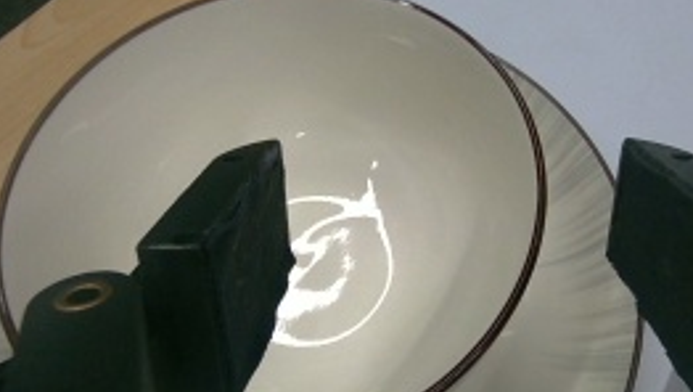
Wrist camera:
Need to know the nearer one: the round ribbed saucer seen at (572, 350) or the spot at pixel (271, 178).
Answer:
The spot at pixel (271, 178).
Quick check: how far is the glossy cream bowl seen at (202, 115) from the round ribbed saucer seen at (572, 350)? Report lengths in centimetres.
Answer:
About 11.9 cm.
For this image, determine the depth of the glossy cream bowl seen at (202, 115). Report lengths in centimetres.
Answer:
About 16.2 cm.
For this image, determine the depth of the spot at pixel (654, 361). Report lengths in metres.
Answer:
About 0.162 m.
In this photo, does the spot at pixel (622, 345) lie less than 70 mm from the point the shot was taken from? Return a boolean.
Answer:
False
